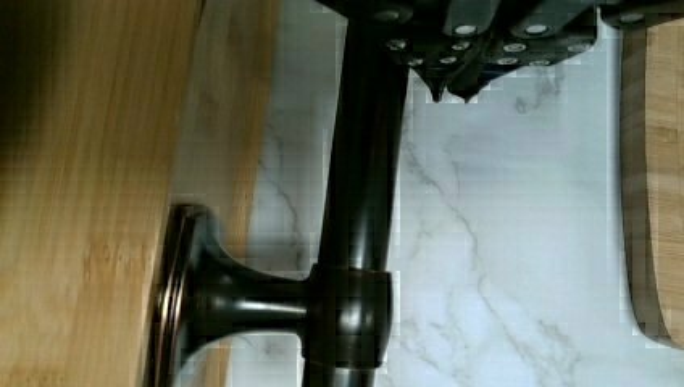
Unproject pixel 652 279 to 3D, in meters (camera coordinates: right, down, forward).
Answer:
(0.138, 0.042, 0.228)

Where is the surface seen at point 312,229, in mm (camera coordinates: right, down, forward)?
(-17, 19, 230)

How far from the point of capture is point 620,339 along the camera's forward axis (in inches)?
9.18

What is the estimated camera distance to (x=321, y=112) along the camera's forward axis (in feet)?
0.773

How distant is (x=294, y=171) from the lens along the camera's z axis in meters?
0.232

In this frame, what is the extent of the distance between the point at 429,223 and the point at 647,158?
10.5 cm

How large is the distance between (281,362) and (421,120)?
0.128 metres

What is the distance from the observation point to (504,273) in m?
0.233

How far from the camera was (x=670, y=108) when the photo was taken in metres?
0.235

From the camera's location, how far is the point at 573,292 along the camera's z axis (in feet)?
0.767

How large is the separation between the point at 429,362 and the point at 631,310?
0.099 metres

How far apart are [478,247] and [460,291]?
0.072ft

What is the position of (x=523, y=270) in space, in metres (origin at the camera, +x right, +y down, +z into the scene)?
(0.081, 0.038, 0.233)

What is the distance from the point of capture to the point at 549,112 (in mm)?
239

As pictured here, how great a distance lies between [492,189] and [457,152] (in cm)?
2.4

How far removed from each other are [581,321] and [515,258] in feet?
0.139

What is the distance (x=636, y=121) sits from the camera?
0.237m

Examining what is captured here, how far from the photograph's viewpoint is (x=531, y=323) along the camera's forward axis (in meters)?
0.232
